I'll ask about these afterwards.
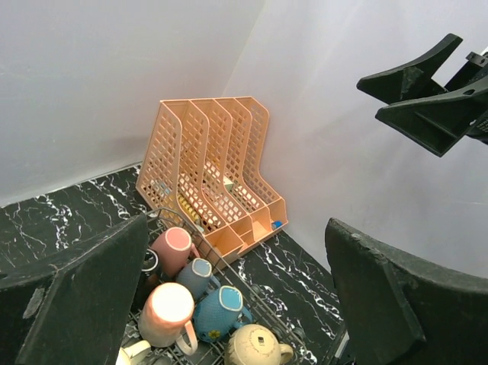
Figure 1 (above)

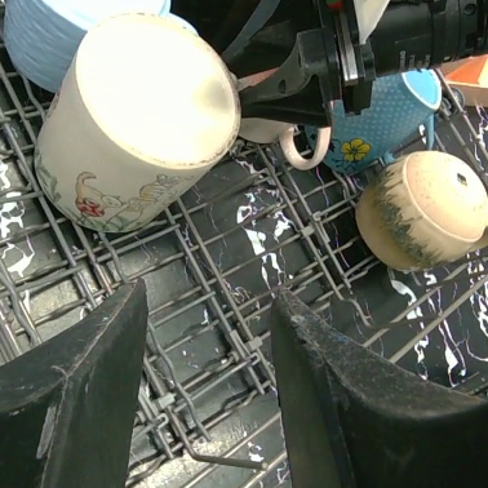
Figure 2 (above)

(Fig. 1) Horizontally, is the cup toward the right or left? Left
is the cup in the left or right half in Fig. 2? Left
